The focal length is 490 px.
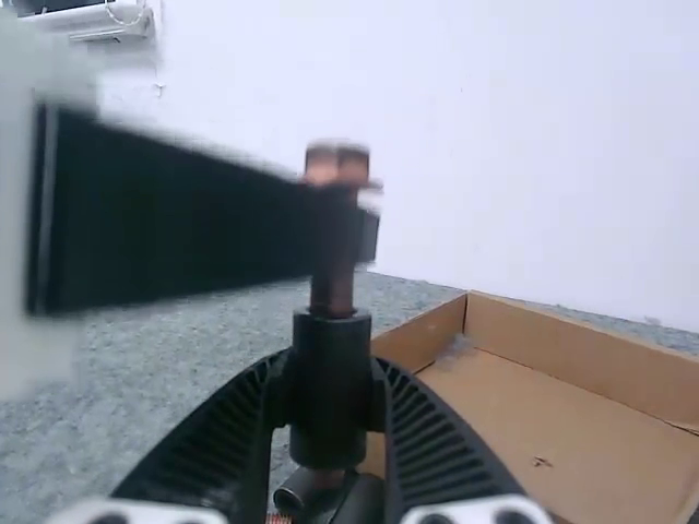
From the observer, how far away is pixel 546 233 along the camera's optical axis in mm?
440

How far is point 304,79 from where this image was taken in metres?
0.51

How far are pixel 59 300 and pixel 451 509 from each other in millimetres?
63

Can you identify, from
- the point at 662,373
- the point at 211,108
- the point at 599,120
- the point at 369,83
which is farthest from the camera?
the point at 211,108

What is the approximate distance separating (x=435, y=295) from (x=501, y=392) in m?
0.17

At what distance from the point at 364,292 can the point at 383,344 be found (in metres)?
0.18

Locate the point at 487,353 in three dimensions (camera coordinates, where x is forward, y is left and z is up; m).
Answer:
(0.360, -0.093, -0.066)

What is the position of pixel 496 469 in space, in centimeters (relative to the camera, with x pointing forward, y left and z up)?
(8.4, -2.3, -3.5)

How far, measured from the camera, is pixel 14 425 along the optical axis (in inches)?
10.66

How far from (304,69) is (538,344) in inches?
14.04

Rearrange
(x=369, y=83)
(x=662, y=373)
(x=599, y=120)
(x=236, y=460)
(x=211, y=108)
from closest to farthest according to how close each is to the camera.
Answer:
1. (x=236, y=460)
2. (x=662, y=373)
3. (x=599, y=120)
4. (x=369, y=83)
5. (x=211, y=108)

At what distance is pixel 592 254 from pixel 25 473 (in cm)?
42.3

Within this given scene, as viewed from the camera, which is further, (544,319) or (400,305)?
(400,305)

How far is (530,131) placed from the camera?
422 mm

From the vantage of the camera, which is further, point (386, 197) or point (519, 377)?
point (386, 197)

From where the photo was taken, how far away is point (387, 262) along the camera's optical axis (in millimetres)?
527

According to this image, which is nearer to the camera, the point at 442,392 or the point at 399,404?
the point at 399,404

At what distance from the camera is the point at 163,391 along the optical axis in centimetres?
30.8

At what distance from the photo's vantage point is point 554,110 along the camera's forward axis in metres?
0.41

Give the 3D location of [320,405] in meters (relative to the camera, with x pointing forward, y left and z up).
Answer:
(0.117, 0.009, -0.034)

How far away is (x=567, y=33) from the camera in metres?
0.39

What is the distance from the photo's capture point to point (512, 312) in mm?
339

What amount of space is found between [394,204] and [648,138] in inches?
8.88
